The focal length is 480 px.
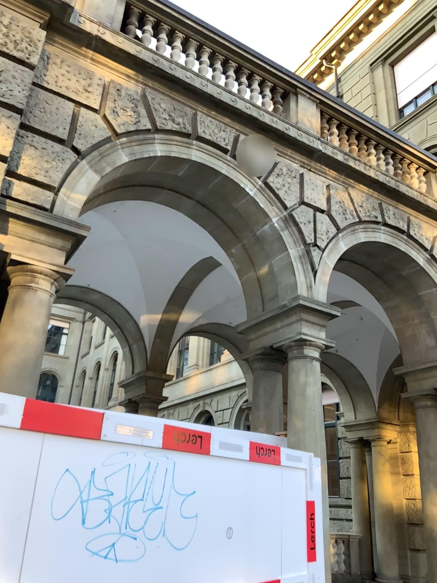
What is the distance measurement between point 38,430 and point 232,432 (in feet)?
5.78

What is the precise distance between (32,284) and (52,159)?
45.6 inches

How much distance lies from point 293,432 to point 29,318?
9.29 ft

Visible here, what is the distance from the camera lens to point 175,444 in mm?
3209

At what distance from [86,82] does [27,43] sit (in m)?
0.64

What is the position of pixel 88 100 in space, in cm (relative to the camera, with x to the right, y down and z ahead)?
(-126, -182, 475)

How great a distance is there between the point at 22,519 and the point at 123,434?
2.28ft

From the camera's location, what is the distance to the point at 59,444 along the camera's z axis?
8.17 ft

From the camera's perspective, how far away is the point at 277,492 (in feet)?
13.3

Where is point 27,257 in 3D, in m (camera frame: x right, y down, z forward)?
(-1.55, -0.23, 3.94)

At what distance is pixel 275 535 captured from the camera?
12.9ft

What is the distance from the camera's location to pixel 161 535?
2947mm

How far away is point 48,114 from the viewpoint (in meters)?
4.38

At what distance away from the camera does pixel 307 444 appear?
4945 millimetres

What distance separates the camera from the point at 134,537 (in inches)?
109

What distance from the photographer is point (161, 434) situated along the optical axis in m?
3.08

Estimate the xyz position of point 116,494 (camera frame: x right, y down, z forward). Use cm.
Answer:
(-57, 117, 272)
